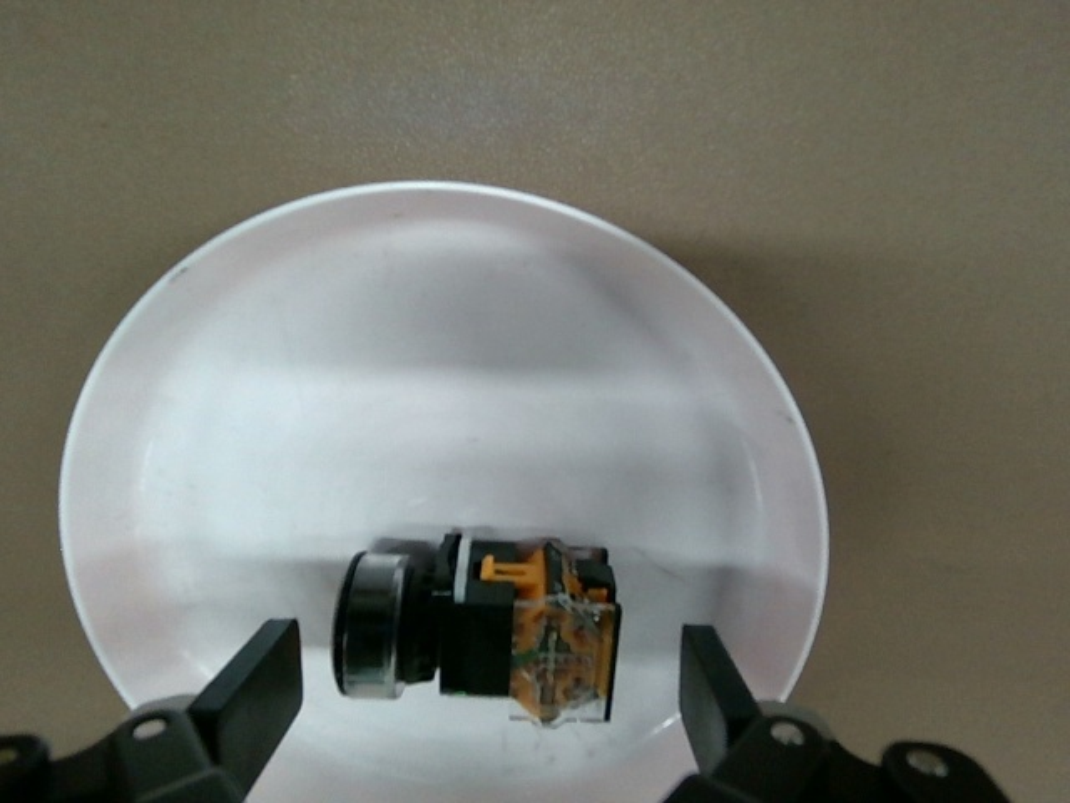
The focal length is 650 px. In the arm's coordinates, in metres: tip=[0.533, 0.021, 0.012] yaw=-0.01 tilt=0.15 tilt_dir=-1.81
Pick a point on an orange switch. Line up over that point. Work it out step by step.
Orange switch: at (487, 636)
Spot straight below the gripper: (496, 640)
Error right in the image ≈ 0.000 m
Error up in the image ≈ 0.010 m
Image right, in the arm's axes = (cos(yaw), sin(yaw)) = (cos(-0.01), sin(-0.01)) = (1.000, -0.010)
Image up, in the arm's axes = (-sin(yaw), cos(yaw)) = (0.010, 1.000)
Move = error right × image right + error up × image up = 0.000 × (1.000, -0.010) + 0.010 × (0.010, 1.000) = (0.000, 0.010) m
New position = tip + move = (0.533, 0.021) + (0.000, 0.010) = (0.533, 0.031) m
Distance to move = √(0.000² + 0.010²) = 0.010 m
Already lined up (within 0.02 m)? 0.010 < 0.02, so yes
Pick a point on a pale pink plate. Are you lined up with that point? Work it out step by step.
Pale pink plate: at (437, 335)
Spot straight below the gripper: (496, 640)
Error right in the image ≈ -0.013 m
Error up in the image ≈ 0.076 m
Image right, in the arm's axes = (cos(yaw), sin(yaw)) = (cos(-0.01), sin(-0.01)) = (1.000, -0.010)
Image up, in the arm's axes = (-sin(yaw), cos(yaw)) = (0.010, 1.000)
Move = error right × image right + error up × image up = -0.013 × (1.000, -0.010) + 0.076 × (0.010, 1.000) = (-0.012, 0.076) m
New position = tip + move = (0.533, 0.021) + (-0.012, 0.076) = (0.521, 0.097) m
Distance to move = √((-0.012)² + 0.076²) = 0.077 m
Lined up (within 0.02 m)? 0.077 ≥ 0.02, so no
